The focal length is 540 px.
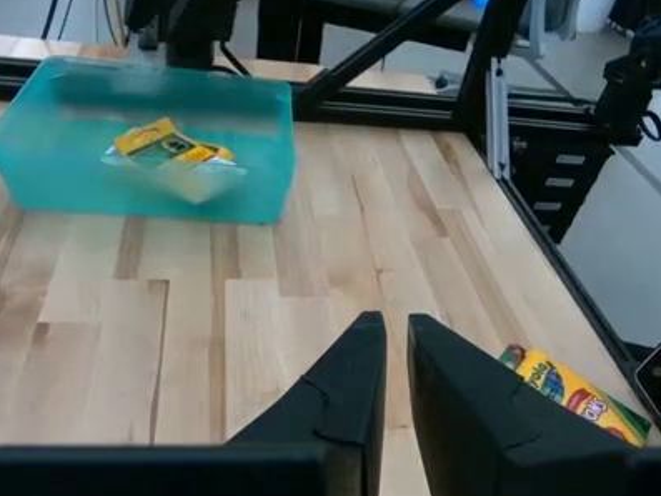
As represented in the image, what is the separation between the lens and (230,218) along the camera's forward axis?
1.643 feet

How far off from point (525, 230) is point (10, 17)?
2802 millimetres

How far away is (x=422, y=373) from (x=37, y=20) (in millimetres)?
3016

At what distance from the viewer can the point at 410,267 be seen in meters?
0.496

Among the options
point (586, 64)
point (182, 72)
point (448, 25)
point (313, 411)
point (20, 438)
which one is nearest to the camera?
point (313, 411)

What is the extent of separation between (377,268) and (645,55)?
0.507 m

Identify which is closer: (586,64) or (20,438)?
(20,438)

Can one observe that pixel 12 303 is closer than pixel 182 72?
Yes

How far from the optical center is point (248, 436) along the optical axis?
0.202ft

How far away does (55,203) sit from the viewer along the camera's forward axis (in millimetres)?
475

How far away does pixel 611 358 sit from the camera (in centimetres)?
44.4

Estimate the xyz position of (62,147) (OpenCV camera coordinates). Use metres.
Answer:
(-0.272, -0.102, 0.551)

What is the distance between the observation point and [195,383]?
14.52 inches

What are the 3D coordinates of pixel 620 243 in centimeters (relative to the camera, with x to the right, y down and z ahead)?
(113.6, -1.6, 206.8)

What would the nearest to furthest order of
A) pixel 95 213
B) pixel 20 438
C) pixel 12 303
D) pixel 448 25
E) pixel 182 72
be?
1. pixel 20 438
2. pixel 12 303
3. pixel 95 213
4. pixel 182 72
5. pixel 448 25

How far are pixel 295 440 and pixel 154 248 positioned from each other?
1.405 ft

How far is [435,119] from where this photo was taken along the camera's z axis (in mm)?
706

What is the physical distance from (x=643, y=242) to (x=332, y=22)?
5.692 ft

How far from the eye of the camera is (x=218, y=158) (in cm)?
55.1

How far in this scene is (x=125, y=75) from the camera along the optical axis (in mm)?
588

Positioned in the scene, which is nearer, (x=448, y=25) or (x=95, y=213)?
(x=95, y=213)

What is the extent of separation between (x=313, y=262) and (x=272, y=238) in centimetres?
4.6

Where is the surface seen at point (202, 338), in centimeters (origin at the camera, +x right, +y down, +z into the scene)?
(-9.4, 6.6, 39.9)
